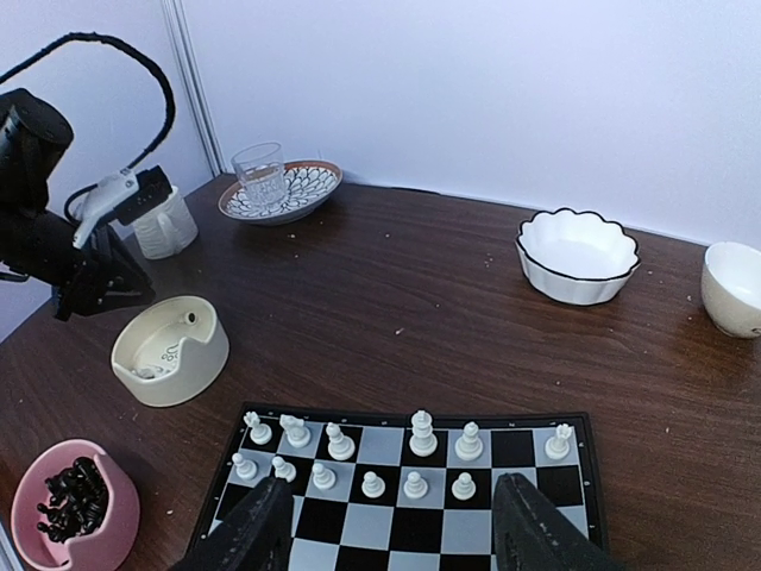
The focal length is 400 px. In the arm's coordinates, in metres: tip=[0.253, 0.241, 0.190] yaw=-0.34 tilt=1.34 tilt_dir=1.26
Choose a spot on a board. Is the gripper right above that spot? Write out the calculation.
Board: at (345, 529)
Where the gripper would land: below the image
Gap right in the image ~ -0.052 m
Gap up in the image ~ 0.046 m
Image right, in the arm's axes = (cos(yaw), sin(yaw)) = (cos(-0.34), sin(-0.34)) = (0.943, -0.333)
Image up, in the arm's axes = (-sin(yaw), cos(yaw)) = (0.333, 0.943)
Move = gap right * image right + gap up * image up = -0.052 * (0.943, -0.333) + 0.046 * (0.333, 0.943) = (-0.034, 0.061) m
New position = tip + move = (0.253, 0.241) + (-0.034, 0.061) = (0.219, 0.302) m
Distance to move = sqrt((-0.034)**2 + 0.061**2) = 0.070 m
Lined up (within 0.02 m)? 0.070 >= 0.02, so no
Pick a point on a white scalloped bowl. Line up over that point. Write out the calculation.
White scalloped bowl: at (579, 258)
Where the gripper would land: below the image
Gap right in the image ~ 0.203 m
Gap up in the image ~ 0.324 m
Image right, in the arm's axes = (cos(yaw), sin(yaw)) = (cos(-0.34), sin(-0.34)) = (0.943, -0.333)
Image up, in the arm's axes = (-sin(yaw), cos(yaw)) = (0.333, 0.943)
Move = gap right * image right + gap up * image up = 0.203 * (0.943, -0.333) + 0.324 * (0.333, 0.943) = (0.299, 0.238) m
New position = tip + move = (0.253, 0.241) + (0.299, 0.238) = (0.552, 0.479) m
Distance to move = sqrt(0.299**2 + 0.238**2) = 0.382 m
Already lined up (within 0.02 m)? 0.382 >= 0.02, so no
